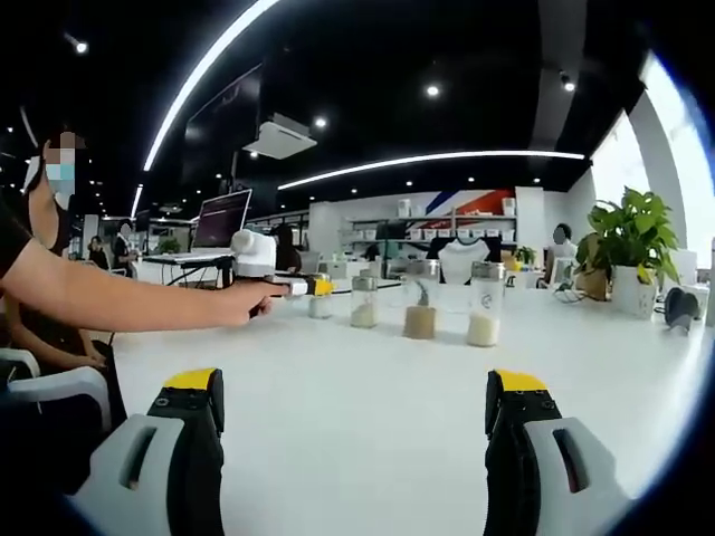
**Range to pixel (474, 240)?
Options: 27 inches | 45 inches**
45 inches

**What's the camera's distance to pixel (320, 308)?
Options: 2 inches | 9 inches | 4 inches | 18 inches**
18 inches

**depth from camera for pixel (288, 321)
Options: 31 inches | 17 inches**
17 inches

